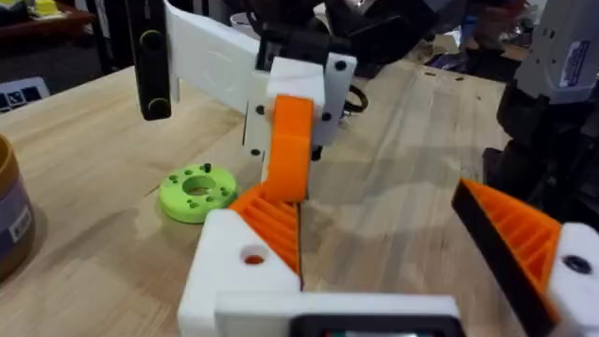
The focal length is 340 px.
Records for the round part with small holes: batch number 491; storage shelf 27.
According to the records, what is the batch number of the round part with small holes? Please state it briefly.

491

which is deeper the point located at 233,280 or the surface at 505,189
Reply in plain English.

The surface at 505,189 is more distant.

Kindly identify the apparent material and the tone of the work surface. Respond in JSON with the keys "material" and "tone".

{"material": "wood", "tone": "light"}

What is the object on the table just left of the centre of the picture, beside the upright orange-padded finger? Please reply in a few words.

A green ring-shaped part with holes

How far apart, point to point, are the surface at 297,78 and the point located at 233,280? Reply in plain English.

Just about 122 mm.

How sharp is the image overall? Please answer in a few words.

Somewhat soft and slightly blurry

